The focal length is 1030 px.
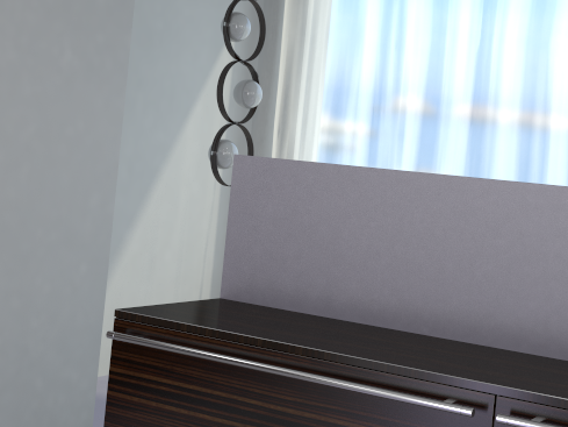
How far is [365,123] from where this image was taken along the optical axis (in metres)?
6.26

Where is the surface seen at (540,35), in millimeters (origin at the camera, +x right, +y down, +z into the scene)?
(1451, -1005, 5702)

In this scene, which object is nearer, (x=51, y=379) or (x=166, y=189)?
(x=51, y=379)

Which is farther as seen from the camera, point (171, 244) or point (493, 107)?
point (171, 244)

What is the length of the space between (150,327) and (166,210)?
3484mm

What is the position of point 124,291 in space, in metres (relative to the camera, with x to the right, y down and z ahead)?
(-0.90, 0.44, 5.99)

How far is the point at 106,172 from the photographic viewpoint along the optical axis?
449 cm

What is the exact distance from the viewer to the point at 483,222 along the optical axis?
2.75m

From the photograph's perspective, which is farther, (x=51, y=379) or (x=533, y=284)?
(x=51, y=379)

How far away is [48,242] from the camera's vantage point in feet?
14.0

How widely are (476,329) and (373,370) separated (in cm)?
48

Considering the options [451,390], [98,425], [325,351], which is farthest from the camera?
[98,425]

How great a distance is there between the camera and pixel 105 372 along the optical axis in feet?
19.5

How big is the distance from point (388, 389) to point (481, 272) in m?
0.53

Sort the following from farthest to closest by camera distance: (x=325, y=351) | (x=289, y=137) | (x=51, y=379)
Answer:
(x=289, y=137), (x=51, y=379), (x=325, y=351)

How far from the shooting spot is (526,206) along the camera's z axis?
2.69 m

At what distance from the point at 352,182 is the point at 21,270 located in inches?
68.2

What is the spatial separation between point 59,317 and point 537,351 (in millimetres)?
2318

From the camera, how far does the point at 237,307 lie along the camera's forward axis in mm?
3053

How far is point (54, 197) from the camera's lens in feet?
14.0

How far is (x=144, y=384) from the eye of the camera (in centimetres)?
277

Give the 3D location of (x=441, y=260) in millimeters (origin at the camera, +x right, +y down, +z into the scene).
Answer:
(435, 128, 2821)

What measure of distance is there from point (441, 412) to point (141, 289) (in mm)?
3978
